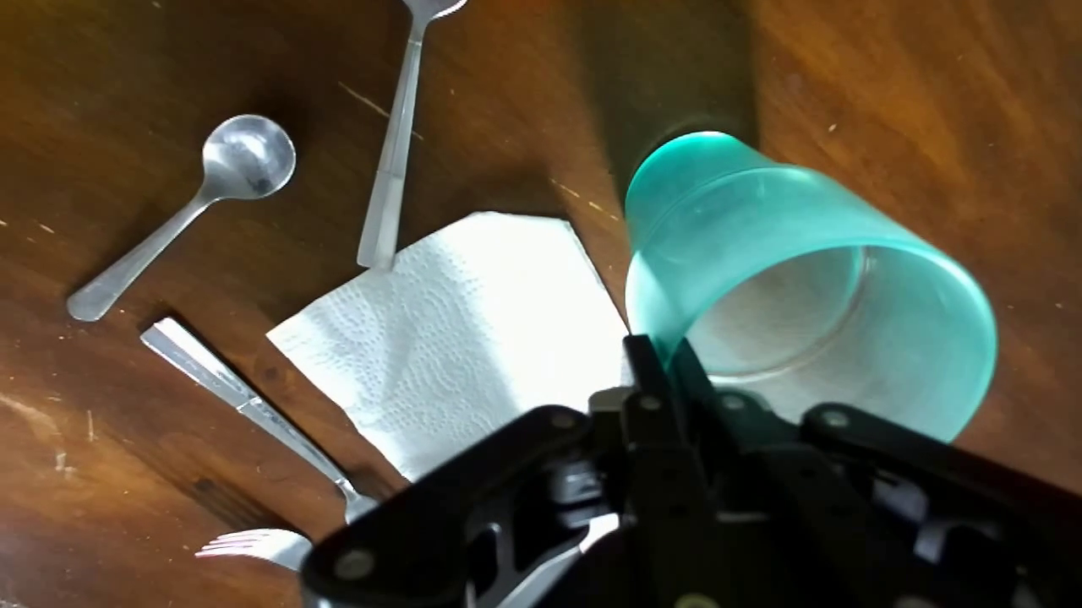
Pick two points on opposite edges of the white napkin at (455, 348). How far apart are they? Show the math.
True size ≈ 14.5 cm
Edges: (342, 408), (596, 274)
Apparent size = √((596 - 342)² + (408 - 274)²) = 287 px
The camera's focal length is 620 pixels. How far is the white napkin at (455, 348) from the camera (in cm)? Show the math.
Distance = focal length × true size / apparent size = 620 × 14.5 / 287 = 31.3 cm
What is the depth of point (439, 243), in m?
0.277
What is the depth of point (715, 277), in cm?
15.0
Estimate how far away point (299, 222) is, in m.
0.264
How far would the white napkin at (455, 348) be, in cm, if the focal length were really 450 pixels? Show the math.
Distance = focal length × true size / apparent size = 450 × 14.5 / 287 = 22.7 cm
